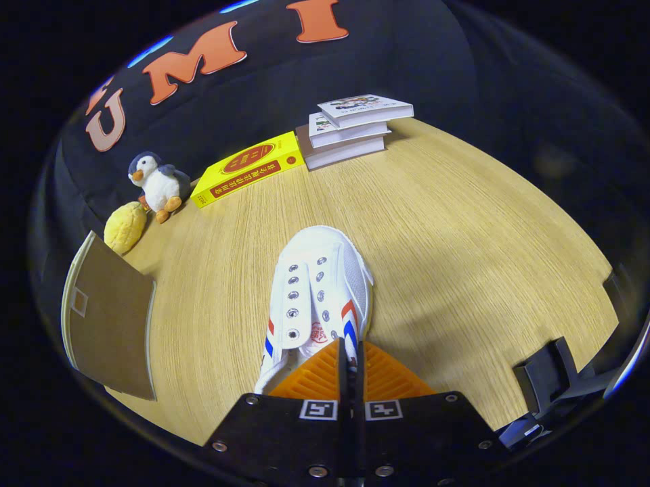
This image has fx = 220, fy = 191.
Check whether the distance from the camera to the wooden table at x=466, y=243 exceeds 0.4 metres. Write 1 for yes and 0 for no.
0
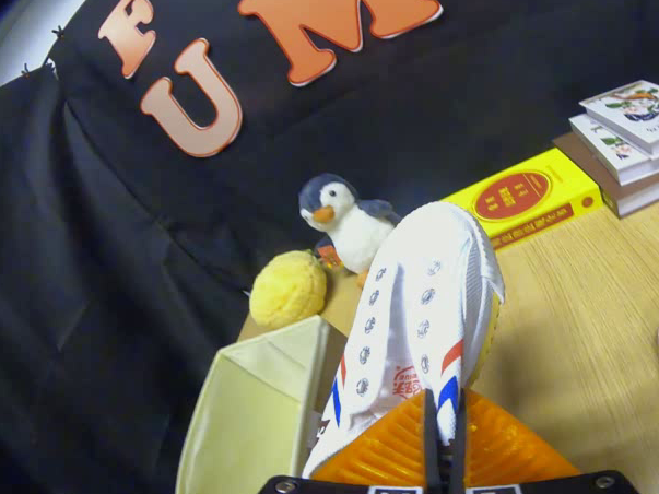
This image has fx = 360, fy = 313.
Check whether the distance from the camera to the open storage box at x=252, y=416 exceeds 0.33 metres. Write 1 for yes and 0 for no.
1
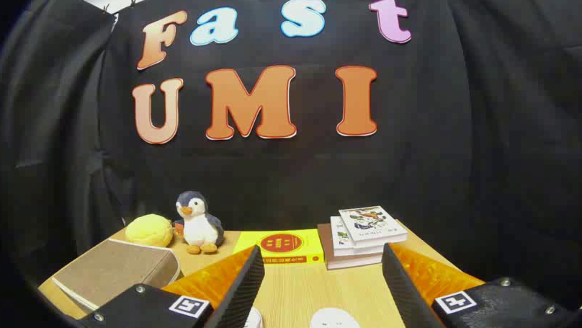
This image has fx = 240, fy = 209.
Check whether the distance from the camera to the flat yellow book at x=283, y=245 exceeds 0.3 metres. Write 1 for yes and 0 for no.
1
